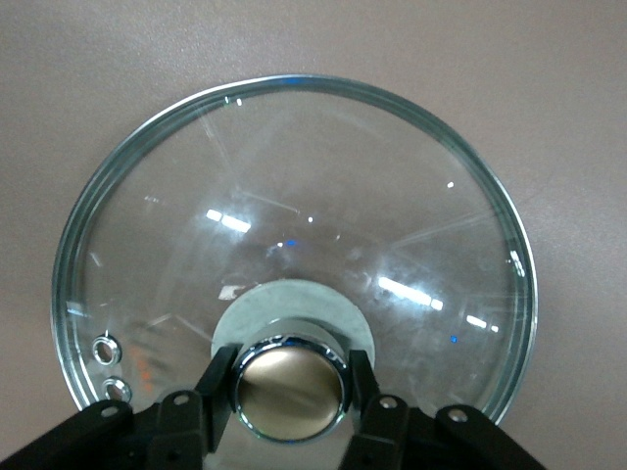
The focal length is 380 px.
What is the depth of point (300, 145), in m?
0.169
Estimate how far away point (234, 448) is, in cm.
20.8
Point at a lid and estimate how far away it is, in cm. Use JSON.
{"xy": [327, 181], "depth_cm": 17.2}
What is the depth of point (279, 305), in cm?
15.7
